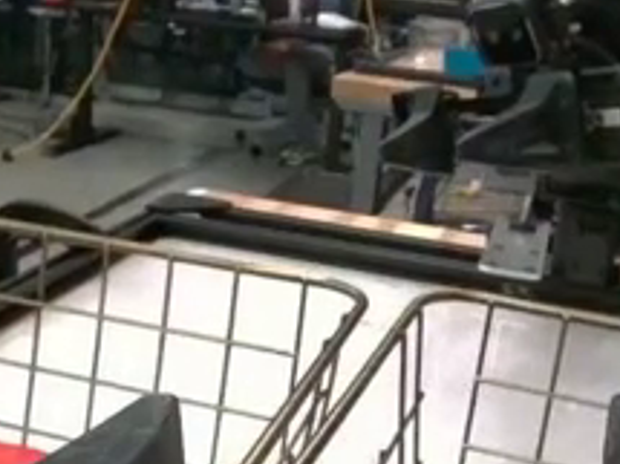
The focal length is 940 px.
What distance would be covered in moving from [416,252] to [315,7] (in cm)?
388.6

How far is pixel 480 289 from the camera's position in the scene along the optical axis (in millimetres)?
772

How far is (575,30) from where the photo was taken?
0.589 meters

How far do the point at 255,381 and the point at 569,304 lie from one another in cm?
31.4

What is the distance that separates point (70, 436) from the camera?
0.487m

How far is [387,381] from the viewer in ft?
1.926

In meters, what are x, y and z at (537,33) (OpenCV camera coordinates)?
(0.140, -0.122, 0.583)

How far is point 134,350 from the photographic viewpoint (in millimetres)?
603

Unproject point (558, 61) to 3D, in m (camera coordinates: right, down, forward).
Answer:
(0.154, -0.105, 0.586)

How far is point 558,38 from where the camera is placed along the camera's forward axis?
581mm

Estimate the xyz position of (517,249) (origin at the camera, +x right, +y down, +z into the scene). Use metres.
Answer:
(0.176, 0.015, 0.792)

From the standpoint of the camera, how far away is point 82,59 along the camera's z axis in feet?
16.017

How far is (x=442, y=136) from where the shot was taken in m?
0.595

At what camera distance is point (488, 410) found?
22.18 inches
